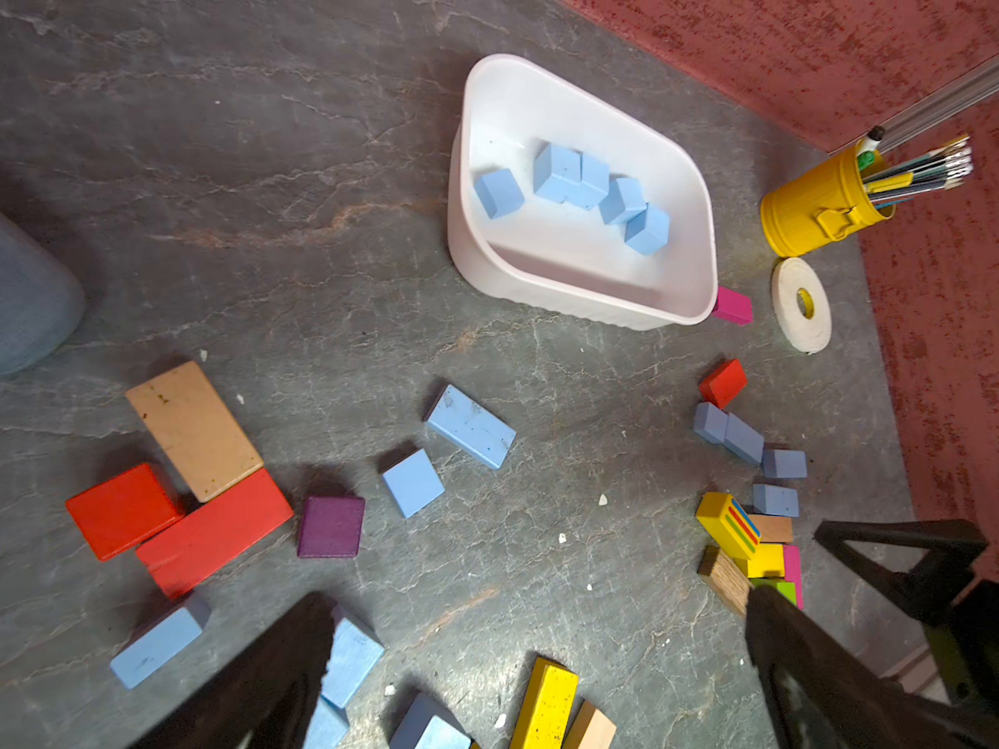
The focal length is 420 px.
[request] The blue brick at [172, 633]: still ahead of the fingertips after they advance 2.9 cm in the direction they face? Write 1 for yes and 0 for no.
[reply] 1
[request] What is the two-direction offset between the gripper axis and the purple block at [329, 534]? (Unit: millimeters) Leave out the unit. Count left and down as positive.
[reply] (111, 85)
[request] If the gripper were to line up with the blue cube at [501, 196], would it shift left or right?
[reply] left
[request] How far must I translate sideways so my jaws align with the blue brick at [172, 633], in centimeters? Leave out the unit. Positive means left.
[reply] 16.3
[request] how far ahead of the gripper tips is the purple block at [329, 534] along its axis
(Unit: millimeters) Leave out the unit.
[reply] 101
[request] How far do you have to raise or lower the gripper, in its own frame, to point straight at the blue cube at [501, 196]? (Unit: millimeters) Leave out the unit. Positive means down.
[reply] -53
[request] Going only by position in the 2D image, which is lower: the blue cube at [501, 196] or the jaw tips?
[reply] the jaw tips
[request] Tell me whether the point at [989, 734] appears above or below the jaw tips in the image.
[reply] below
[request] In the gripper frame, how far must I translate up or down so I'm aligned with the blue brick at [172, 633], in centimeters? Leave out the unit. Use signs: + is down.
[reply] 9.3
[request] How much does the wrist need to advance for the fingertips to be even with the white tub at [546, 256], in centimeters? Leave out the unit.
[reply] 30.7
